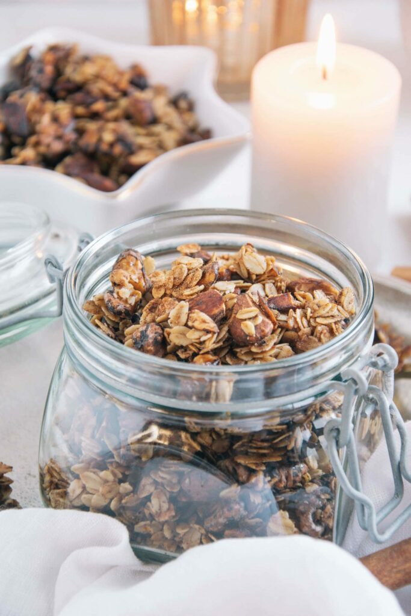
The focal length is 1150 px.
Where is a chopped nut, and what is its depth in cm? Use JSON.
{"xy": [247, 326], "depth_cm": 36.3}
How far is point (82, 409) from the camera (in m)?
0.387
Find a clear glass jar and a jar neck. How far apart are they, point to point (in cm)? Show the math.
Clear glass jar: at (202, 412), depth ≈ 35.9 cm
Jar neck: at (213, 381), depth ≈ 35.0 cm
Gap in the image plane ≈ 1.1 cm
Depth gap = 35.9 - 35.0 = 0.9 cm
Total distance = √(gap in the image plane² + depth gap²) = √(1.1² + 0.9²) = 1.4 cm
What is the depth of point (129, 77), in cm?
68.6
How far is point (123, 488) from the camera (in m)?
0.374
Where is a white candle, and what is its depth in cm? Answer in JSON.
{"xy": [325, 138], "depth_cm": 53.1}
